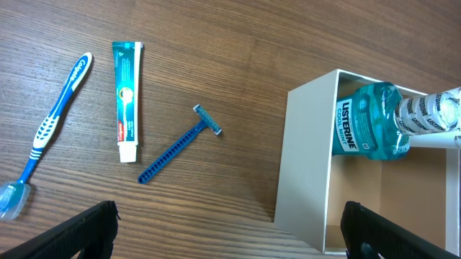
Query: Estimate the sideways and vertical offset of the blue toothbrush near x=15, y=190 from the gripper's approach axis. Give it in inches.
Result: Left by 8.3 inches, down by 3.2 inches.
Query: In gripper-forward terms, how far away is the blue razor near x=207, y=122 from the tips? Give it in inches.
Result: 7.6 inches.
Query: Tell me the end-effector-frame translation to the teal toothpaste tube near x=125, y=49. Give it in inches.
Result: Left by 4.9 inches, up by 1.5 inches, forward by 8.5 inches.
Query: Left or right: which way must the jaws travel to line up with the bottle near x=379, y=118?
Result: Right.
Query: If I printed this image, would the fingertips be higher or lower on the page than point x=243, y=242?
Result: Higher.
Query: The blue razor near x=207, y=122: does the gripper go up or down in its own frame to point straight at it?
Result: Down.
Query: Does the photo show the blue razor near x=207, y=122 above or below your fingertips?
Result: Above.
